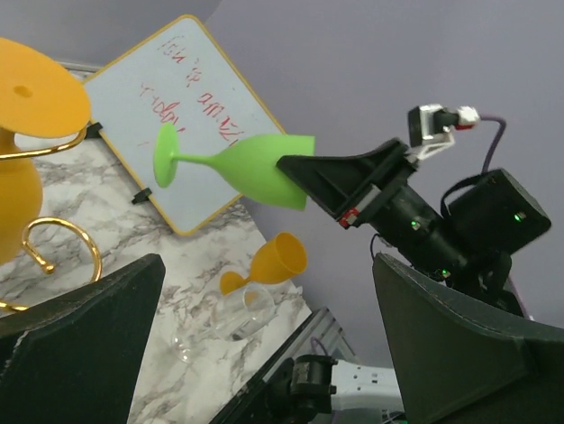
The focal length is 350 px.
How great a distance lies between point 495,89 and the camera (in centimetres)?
61.4

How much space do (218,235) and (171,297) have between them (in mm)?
194

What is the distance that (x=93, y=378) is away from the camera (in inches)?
3.73

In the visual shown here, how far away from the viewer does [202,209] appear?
66.1cm

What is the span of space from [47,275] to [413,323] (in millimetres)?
529

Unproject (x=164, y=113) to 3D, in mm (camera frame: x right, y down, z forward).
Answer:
(-222, -186, 667)

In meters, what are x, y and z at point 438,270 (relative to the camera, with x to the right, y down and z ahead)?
(0.158, 0.059, 0.353)

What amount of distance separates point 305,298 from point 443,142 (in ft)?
2.14

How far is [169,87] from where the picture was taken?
0.67 meters

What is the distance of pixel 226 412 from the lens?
0.56 metres

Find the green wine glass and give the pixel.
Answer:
(250,167)

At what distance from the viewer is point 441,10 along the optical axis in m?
0.63

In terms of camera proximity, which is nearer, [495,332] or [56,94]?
[495,332]

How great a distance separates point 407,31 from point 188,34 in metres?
0.42

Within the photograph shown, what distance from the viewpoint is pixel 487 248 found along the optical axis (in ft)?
1.07

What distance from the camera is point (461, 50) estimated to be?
2.053 feet

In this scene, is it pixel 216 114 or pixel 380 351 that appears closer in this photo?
pixel 216 114

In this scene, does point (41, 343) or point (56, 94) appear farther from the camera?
point (56, 94)
